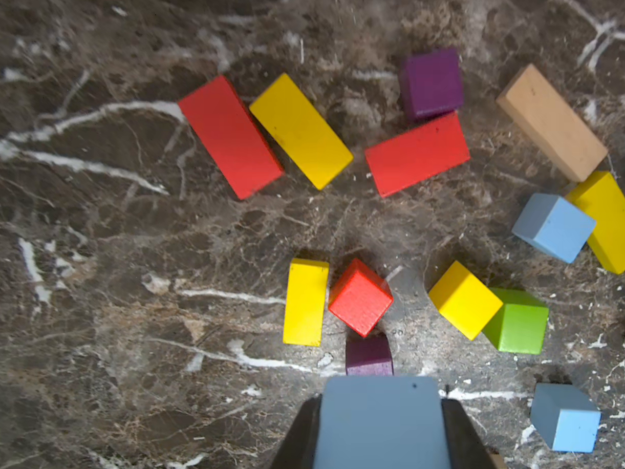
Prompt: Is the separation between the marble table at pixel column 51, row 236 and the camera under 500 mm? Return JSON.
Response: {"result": true}

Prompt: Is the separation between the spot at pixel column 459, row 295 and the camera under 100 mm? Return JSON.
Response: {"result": false}

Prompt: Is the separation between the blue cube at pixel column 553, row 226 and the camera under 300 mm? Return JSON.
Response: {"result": true}

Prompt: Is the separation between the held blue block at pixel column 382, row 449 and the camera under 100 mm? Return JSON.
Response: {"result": true}

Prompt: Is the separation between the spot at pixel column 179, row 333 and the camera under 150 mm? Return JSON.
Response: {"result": false}

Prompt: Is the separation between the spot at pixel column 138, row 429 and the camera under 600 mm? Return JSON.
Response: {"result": true}

